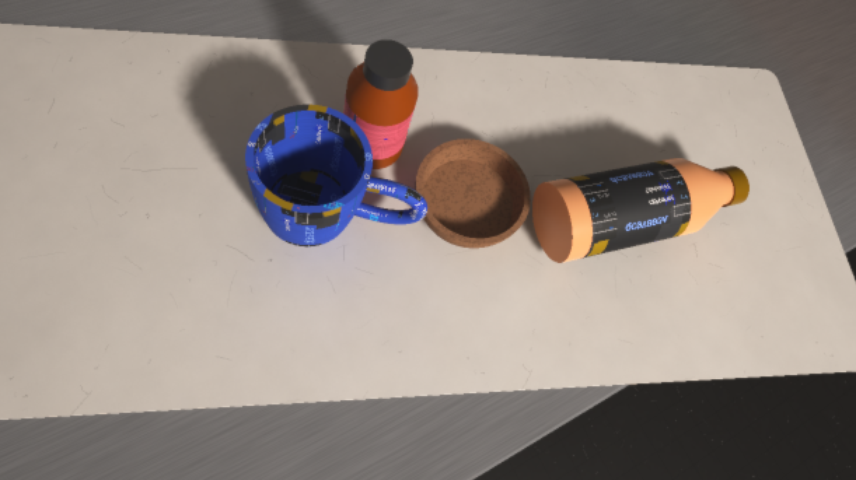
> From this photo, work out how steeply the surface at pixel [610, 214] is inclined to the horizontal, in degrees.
25
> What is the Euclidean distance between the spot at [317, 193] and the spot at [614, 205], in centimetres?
20.5
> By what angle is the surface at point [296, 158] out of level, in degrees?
81
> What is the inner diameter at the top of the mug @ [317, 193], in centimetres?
6.7
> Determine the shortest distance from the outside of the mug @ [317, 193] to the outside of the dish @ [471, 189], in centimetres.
1.0
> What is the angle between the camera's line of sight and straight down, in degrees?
25
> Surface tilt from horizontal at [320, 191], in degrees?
0
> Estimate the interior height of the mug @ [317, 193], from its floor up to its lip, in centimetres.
6.7
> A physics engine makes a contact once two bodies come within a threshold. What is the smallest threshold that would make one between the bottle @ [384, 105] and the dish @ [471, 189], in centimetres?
1.9
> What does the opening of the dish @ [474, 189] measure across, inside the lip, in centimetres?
7.6
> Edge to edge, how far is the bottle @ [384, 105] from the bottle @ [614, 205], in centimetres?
10.1
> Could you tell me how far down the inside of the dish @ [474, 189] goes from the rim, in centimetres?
1.7
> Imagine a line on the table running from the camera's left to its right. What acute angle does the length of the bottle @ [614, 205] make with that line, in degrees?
16
